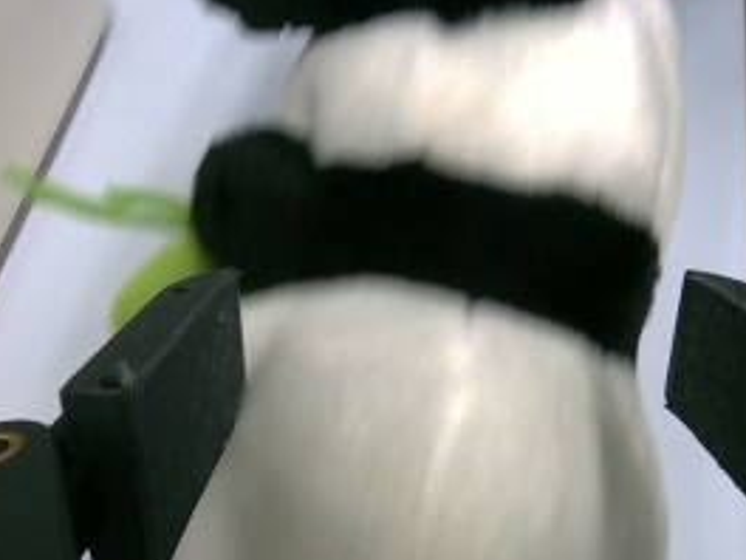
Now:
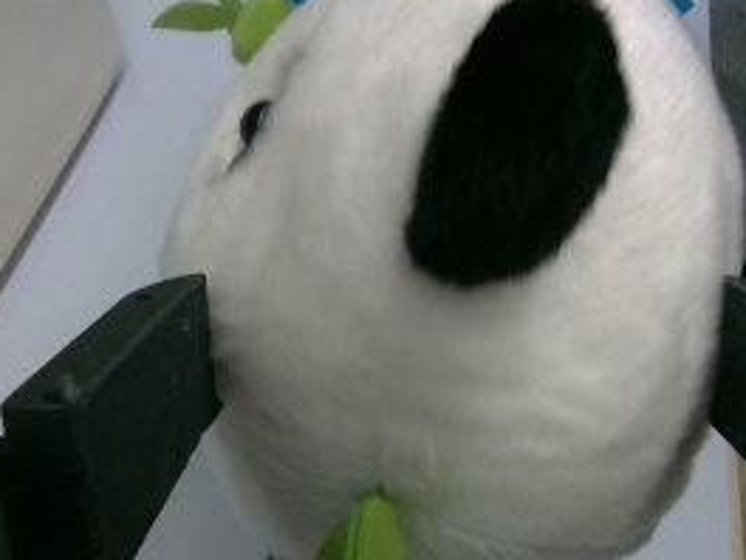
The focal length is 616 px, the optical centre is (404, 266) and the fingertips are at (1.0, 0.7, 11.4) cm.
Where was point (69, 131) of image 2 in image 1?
[57, 97]
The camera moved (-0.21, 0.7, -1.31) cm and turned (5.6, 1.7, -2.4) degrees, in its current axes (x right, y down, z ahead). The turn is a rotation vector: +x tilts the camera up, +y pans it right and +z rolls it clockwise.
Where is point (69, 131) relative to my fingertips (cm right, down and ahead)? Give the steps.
In image 1: (57, 97)
Lens distortion: small
Without the rotation = (57, 97) rotated by (-5.6, -1.7, 2.4) degrees = (47, 143)
Shift in x = 47 - 69 = -22 px
Pixels from centre = 47 - 404 = -357 px
Depth = (focal length · move right - pixels from centre · move ahead) / shift = (616 · (-0.21) - (-357) · (-1.31)) / (-22) = (-129.36 - 467.67) / (-22) = -597.03 / (-22) = 27.1 cm
Right of the camera ≈ -14.9 cm
Down from the camera ≈ -6.0 cm
Offset = (right, down, depth) - fingertips = (-14.9, -6.0, 27.1) - (1.0, 0.7, 11.4) = (-15.9, -6.7, 15.7) cm
Would the fingertips close on that exact spot? no
